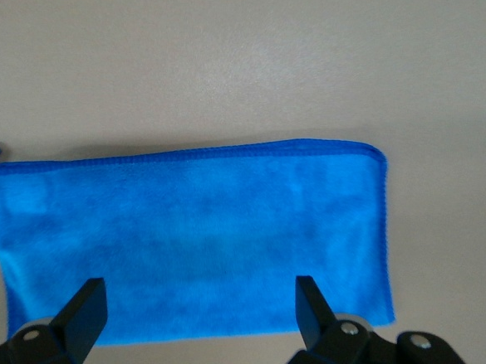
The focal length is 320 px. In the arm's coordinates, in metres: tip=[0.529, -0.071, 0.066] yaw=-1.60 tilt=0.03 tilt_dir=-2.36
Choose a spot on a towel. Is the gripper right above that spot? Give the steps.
Towel: pixel (198, 237)
Where the gripper would land: (204, 231)
Error right in the picture ≈ -0.004 m
Error up in the picture ≈ -0.005 m
Picture right, in the arm's axes = (cos(yaw), sin(yaw)) = (cos(-1.60), sin(-1.60)) = (-0.029, -1.000)
Picture up, in the arm's axes = (-sin(yaw), cos(yaw)) = (1.000, -0.029)
Move = error right × picture right + error up × picture up = -0.004 × (-0.029, -1.000) + (-0.005) × (1.000, -0.029) = (-0.005, 0.004) m
Target = tip + move = (0.529, -0.071) + (-0.005, 0.004) = (0.524, -0.067) m
Length of the move = √((-0.005)² + 0.004²) = 0.006 m
Lined up (within 0.02 m)? 0.006 < 0.02, so yes
